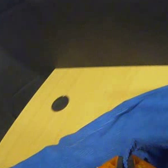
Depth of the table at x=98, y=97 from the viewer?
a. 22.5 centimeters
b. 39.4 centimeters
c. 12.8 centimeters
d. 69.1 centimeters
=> b
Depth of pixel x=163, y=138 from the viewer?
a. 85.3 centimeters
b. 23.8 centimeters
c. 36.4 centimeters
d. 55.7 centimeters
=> b
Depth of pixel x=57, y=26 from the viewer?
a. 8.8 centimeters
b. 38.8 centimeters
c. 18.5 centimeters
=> b
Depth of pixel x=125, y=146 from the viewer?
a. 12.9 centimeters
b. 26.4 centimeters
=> b
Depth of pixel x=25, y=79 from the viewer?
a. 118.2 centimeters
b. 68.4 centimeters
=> b
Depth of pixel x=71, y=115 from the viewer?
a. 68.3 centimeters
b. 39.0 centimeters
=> b
